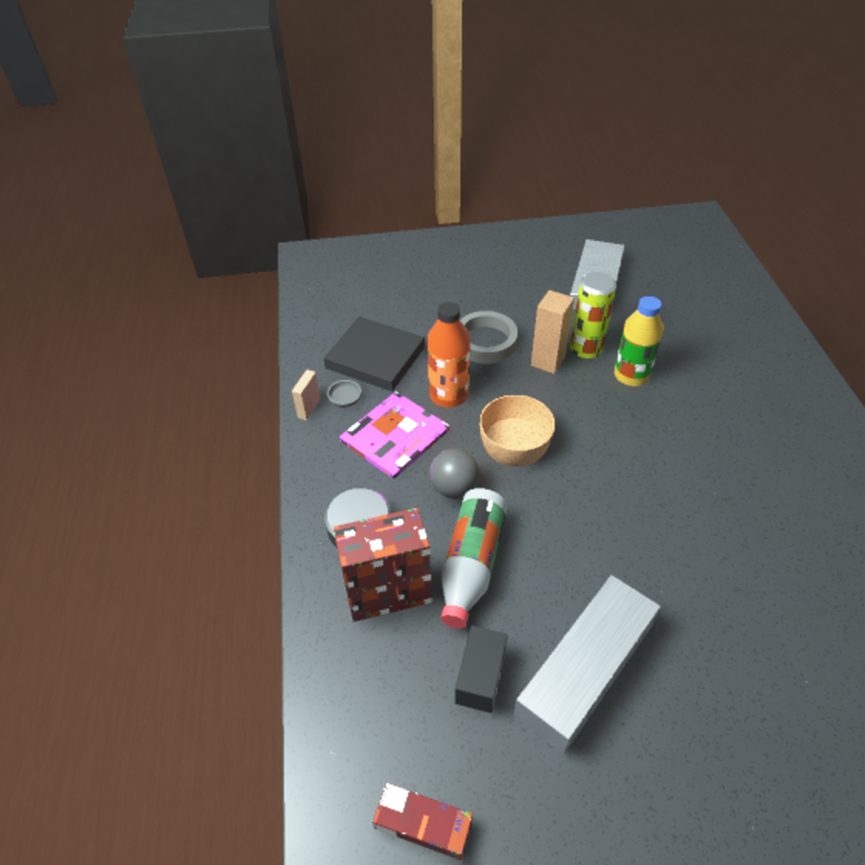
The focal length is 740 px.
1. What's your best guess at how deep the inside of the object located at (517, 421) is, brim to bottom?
About 4.1 cm.
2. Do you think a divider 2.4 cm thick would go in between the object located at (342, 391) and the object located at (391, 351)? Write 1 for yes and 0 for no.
0
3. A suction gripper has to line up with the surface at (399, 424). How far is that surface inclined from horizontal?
About 1°.
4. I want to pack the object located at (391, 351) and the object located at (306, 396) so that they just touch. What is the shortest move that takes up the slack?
About 6.0 cm.
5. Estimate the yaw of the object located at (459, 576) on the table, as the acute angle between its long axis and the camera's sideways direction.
About 75°.
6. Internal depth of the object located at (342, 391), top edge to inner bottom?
About 0.9 cm.
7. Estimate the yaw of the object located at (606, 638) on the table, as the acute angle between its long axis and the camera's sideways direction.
About 50°.
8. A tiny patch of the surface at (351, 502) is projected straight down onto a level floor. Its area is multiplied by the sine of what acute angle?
About 90°.
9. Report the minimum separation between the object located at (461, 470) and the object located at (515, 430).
About 3.5 cm.
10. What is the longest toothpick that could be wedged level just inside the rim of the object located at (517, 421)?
About 10.0 cm.
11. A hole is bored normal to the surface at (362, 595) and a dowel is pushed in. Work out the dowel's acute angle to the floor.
About 0°.
